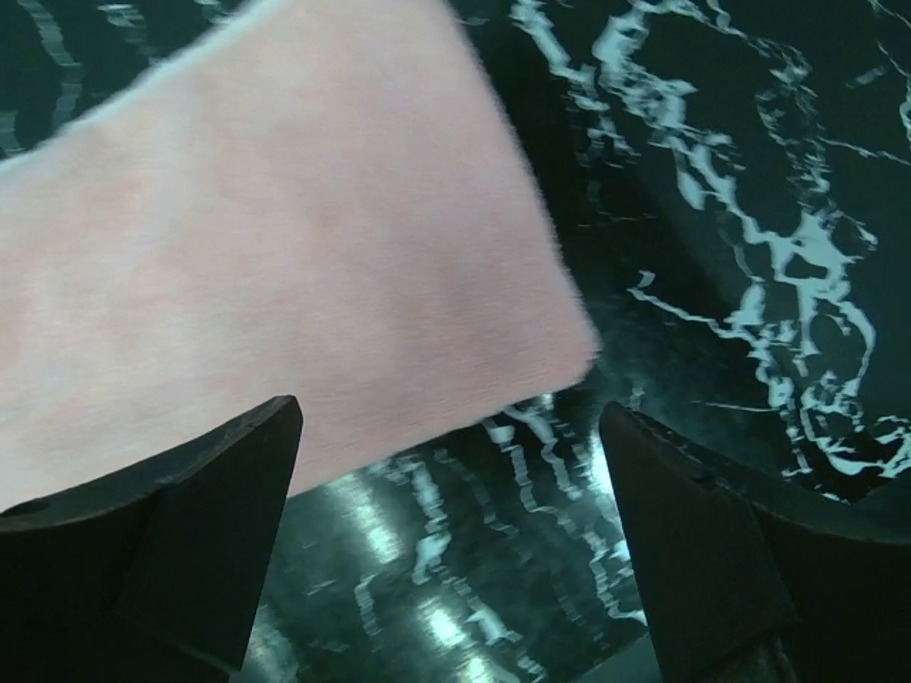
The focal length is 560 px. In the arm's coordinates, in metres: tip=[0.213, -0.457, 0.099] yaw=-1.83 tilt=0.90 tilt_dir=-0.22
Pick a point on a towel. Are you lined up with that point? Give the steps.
Towel: at (302, 214)
Going straight down, the gripper lands at: (460, 401)
Gap right in the picture ≈ -0.064 m
Gap up in the picture ≈ 0.073 m
Picture right, in the arm's axes = (cos(yaw), sin(yaw)) = (cos(-1.83), sin(-1.83)) = (-0.256, -0.967)
Picture up, in the arm's axes = (-sin(yaw), cos(yaw)) = (0.967, -0.256)
Move = gap right × picture right + gap up × picture up = -0.064 × (-0.256, -0.967) + 0.073 × (0.967, -0.256) = (0.087, 0.043) m
New position = tip + move = (0.213, -0.457) + (0.087, 0.043) = (0.300, -0.414) m
Length of the move = √(0.087² + 0.043²) = 0.097 m
Lined up (within 0.02 m)? 0.097 ≥ 0.02, so no
